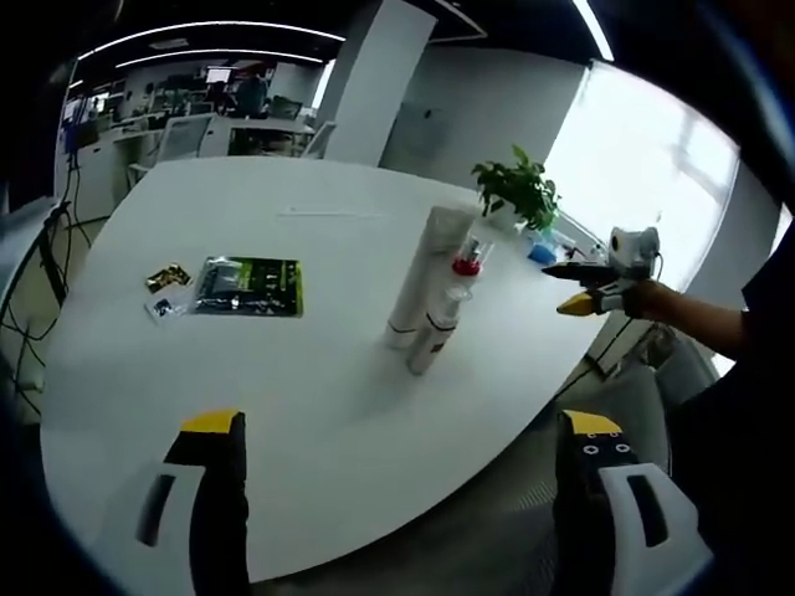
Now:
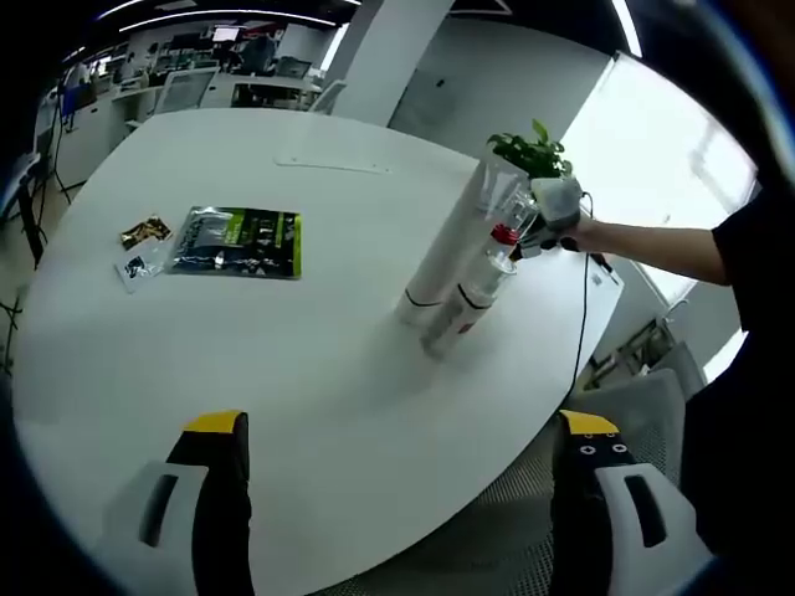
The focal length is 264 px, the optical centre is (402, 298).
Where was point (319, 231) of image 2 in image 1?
[317, 275]
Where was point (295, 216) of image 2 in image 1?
[295, 263]
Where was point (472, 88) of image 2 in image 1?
[458, 117]
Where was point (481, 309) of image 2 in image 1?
[447, 331]
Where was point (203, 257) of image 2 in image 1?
[221, 300]
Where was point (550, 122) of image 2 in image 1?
[535, 141]
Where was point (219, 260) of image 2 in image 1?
[235, 302]
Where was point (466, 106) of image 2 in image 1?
[454, 135]
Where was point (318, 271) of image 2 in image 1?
[318, 310]
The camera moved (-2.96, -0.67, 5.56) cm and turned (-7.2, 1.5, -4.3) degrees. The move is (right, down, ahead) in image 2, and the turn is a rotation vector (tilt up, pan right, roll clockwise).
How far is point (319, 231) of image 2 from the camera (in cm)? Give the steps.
In image 1: (317, 275)
Lens distortion: small
Corrected for the turn = (317, 275) rotated by (7.2, -1.5, 4.3) degrees = (311, 234)
Parallax in x = 311 - 319 = -8 px, too small to triangulate
Depth by eye: about 32.8 cm
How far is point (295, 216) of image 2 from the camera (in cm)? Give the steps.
In image 1: (295, 263)
Lens distortion: too large to triangulate
Depth by eye: about 32.5 cm
